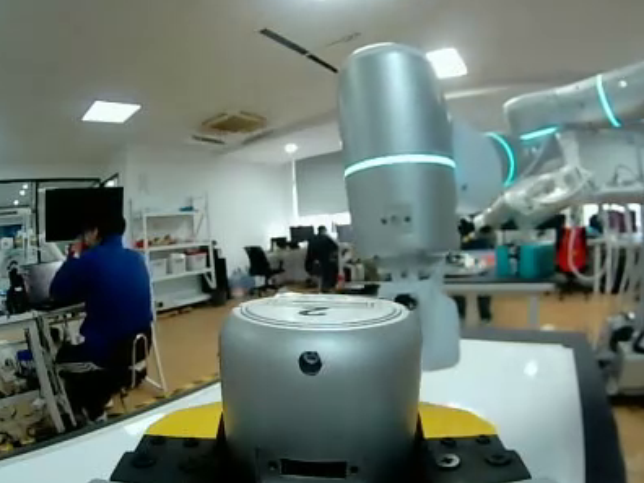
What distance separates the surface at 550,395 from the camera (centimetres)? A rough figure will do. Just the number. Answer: 41
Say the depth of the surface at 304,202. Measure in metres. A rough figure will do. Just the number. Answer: 6.13
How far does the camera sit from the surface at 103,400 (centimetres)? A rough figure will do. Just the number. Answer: 150
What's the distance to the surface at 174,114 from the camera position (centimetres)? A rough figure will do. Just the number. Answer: 378
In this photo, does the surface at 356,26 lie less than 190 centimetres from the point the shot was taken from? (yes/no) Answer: no
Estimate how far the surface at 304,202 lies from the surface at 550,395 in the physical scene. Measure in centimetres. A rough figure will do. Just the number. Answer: 584
